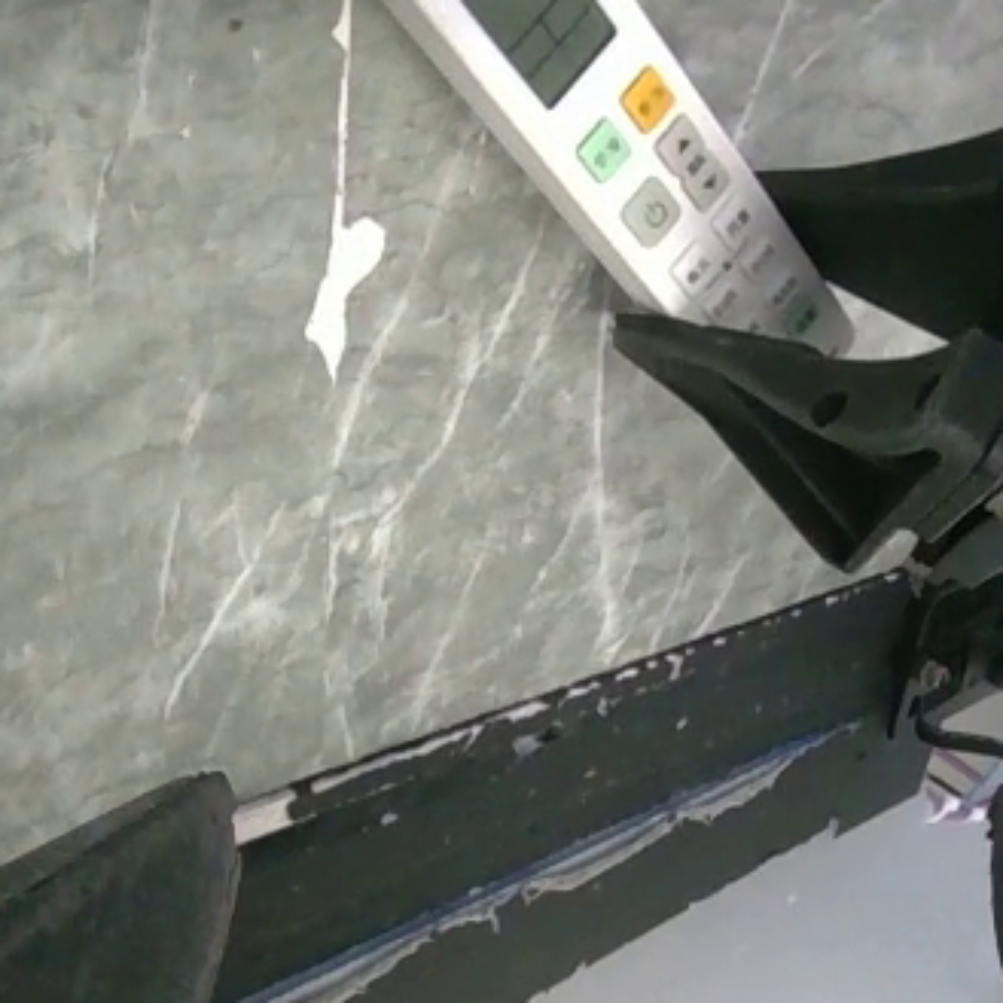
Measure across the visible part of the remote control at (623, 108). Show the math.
Physical size ≈ 3.8 cm
Edges: (537, 182), (679, 62)
Apparent size = √((679 − 537)² + (182 − 62)²) = 186 px
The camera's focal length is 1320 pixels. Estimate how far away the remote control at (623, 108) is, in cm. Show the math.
Distance = focal length × physical size / apparent size = 1320 × 3.8 / 186 = 27.0 cm
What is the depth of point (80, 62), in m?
0.218
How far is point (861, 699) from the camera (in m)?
0.524
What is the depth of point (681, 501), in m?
0.388
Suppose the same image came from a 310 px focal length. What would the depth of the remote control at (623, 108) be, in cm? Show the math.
Distance = focal length × physical size / apparent size = 310 × 3.8 / 186 = 6.3 cm
